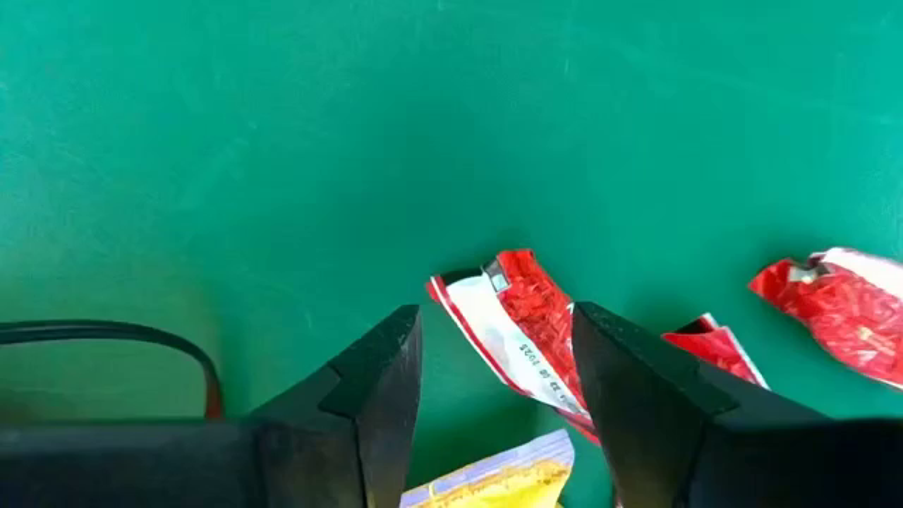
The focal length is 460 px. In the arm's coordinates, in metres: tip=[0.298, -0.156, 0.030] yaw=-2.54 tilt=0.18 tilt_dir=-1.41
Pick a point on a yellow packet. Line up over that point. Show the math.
Yellow packet: at (494, 477)
Spot straight below the gripper: (479, 298)
Gap right in the picture ≈ 0.004 m
Gap up in the picture ≈ -0.054 m
Picture right, in the arm's axes = (cos(yaw), sin(yaw)) = (cos(-2.54), sin(-2.54)) = (-0.824, -0.566)
Picture up, in the arm's axes = (-sin(yaw), cos(yaw)) = (0.566, -0.824)
Move = gap right × picture right + gap up × picture up = 0.004 × (-0.824, -0.566) + (-0.054) × (0.566, -0.824) = (-0.034, 0.042) m
Target = tip + move = (0.298, -0.156) + (-0.034, 0.042) = (0.264, -0.114) m
Distance to move = √((-0.034)² + 0.042²) = 0.054 m
Lined up to begin with (within 0.02 m)? 0.054 ≥ 0.02, so no
